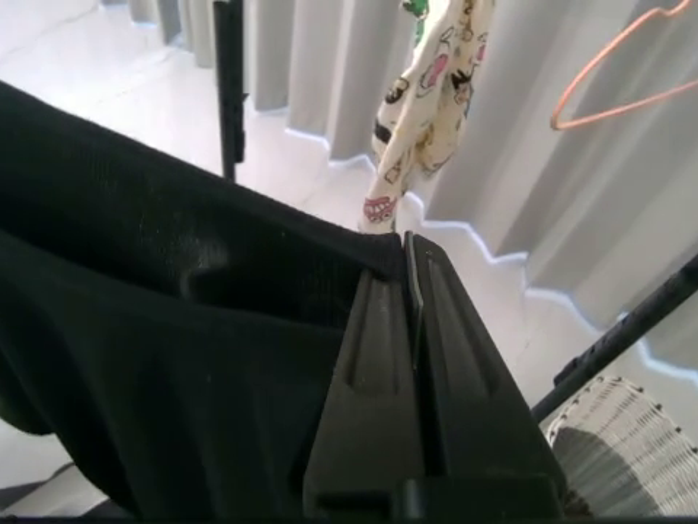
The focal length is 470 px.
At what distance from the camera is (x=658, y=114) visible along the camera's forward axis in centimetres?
82.7

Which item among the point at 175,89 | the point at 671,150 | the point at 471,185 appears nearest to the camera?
the point at 671,150

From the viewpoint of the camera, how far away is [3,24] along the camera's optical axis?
5.874ft

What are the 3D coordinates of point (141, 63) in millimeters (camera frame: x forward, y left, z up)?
(1756, 769, 739)

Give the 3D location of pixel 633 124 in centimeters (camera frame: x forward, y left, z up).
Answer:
(86.6, -54.1, 26.1)

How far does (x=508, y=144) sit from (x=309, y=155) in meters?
0.680

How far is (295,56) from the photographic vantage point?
1341 mm

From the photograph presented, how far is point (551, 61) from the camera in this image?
3.017 ft

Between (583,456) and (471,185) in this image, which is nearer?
(583,456)

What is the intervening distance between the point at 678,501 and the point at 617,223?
540mm

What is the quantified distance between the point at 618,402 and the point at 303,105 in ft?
3.802

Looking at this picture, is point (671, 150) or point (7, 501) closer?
point (7, 501)

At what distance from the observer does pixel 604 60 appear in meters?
0.851

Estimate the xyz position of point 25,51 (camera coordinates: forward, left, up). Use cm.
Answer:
(171.8, 117.4, 76.4)

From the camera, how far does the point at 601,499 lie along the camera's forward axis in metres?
0.854

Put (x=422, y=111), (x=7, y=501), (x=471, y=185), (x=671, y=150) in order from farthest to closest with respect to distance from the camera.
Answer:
(x=471, y=185) > (x=671, y=150) > (x=7, y=501) > (x=422, y=111)

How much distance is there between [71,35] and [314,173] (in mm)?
1151

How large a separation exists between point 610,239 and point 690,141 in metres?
0.264

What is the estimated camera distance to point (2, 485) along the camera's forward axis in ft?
2.874

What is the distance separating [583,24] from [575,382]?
25.43 inches

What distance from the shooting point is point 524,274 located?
127.0cm

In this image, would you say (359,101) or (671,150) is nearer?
(671,150)

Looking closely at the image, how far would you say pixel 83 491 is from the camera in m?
0.702
